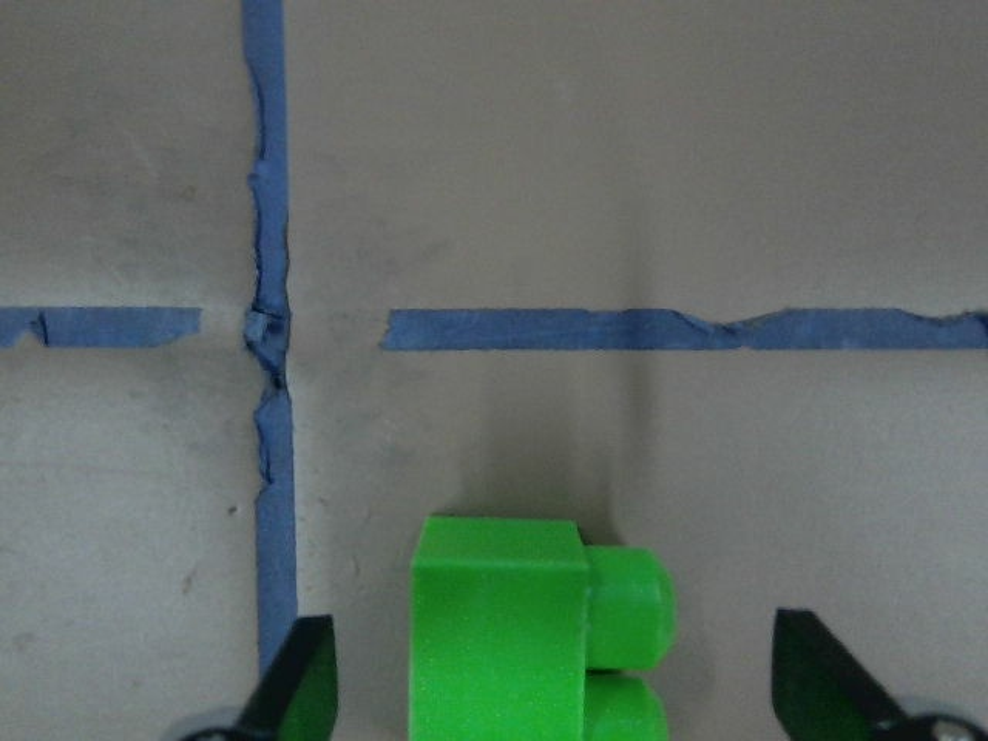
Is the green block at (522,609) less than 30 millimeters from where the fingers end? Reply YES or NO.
YES
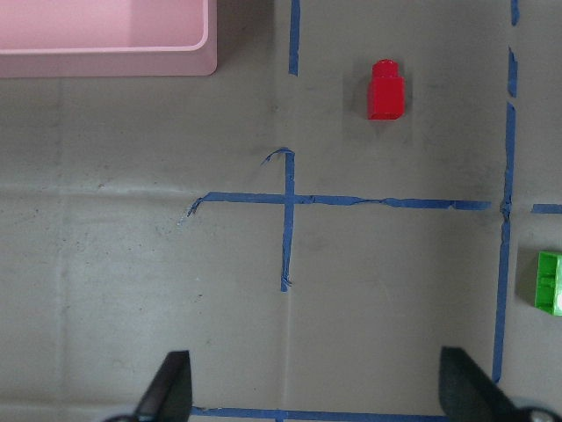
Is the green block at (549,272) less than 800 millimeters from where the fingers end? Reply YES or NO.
YES
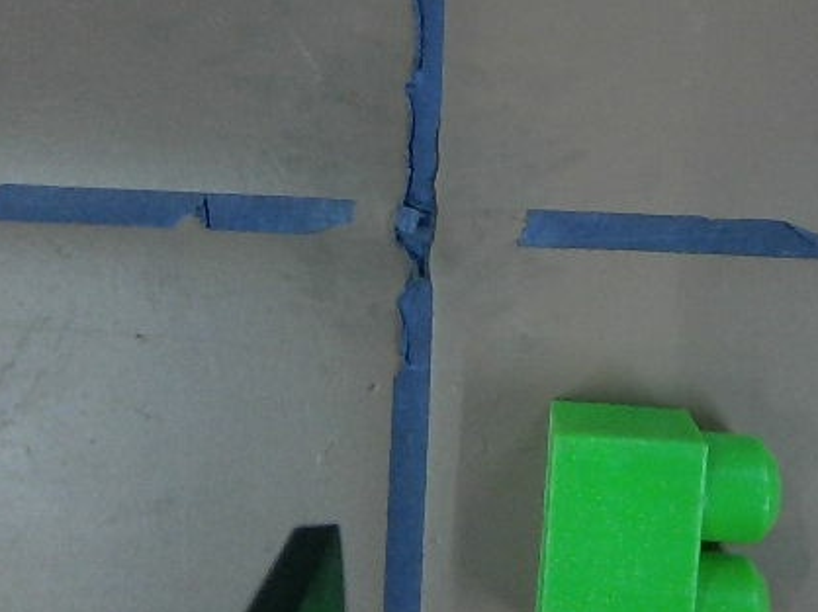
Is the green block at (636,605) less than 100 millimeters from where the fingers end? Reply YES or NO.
YES
